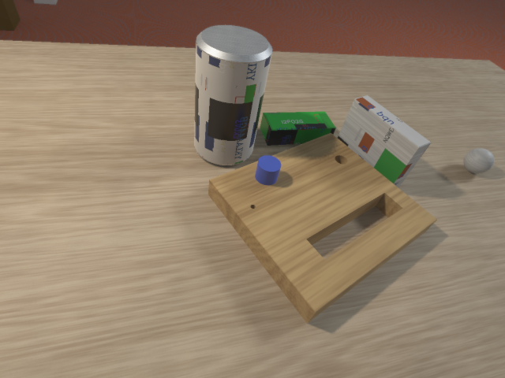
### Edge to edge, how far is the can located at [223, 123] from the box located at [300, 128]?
19 millimeters

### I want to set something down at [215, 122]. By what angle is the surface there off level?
90°

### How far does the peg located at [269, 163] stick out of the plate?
18 millimeters

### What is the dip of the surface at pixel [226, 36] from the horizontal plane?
0°

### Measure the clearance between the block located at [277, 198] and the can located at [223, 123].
19 millimeters

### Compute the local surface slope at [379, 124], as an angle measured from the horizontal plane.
90°

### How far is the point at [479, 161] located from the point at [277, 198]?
267 millimeters

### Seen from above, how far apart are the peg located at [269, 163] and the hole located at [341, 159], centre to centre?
92 millimeters

